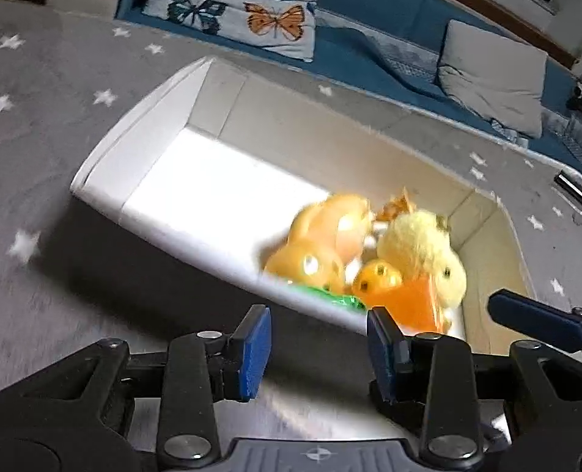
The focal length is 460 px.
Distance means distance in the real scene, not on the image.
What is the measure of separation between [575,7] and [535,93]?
1.092 meters

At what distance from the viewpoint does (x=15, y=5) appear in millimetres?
429

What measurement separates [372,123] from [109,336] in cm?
41.3

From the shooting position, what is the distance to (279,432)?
22.5cm

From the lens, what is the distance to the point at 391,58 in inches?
73.57

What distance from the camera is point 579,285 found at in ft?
1.507

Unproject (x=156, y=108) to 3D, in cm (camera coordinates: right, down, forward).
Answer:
(-8.6, -7.9, 26.9)

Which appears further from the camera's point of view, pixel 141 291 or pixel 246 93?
pixel 246 93

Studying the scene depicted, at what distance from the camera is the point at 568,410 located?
0.064 metres

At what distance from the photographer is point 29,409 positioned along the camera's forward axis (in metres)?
0.066

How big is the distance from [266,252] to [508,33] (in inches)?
95.32

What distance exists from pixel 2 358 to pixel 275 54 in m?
1.407

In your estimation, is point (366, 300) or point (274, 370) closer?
point (274, 370)

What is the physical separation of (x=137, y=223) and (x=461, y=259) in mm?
298

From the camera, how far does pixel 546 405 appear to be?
0.067 meters

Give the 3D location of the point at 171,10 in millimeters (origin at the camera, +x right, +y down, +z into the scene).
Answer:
(-395, -717, 1295)

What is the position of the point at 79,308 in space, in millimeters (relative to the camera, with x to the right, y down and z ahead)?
(-116, 41, 229)

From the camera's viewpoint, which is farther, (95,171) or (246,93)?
(246,93)

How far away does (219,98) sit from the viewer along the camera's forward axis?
34.8 centimetres

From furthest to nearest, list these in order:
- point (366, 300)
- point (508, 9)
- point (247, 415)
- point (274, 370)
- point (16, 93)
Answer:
point (508, 9), point (16, 93), point (366, 300), point (274, 370), point (247, 415)

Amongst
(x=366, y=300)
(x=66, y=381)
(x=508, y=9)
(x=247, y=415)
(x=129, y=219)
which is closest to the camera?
(x=66, y=381)

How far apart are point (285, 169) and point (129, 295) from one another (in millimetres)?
189

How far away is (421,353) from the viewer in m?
0.107
